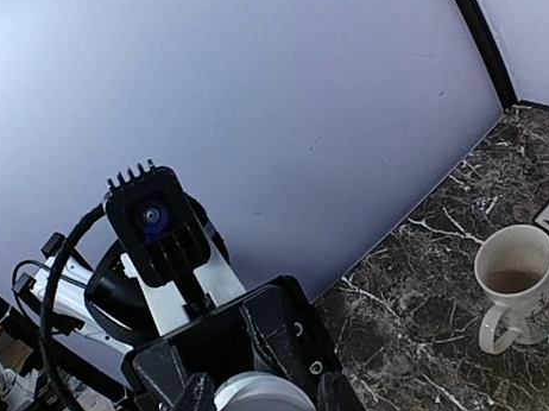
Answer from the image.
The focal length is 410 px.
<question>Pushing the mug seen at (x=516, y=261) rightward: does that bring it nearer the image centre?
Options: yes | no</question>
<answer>no</answer>
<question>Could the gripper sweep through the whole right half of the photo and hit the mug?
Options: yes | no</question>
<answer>yes</answer>
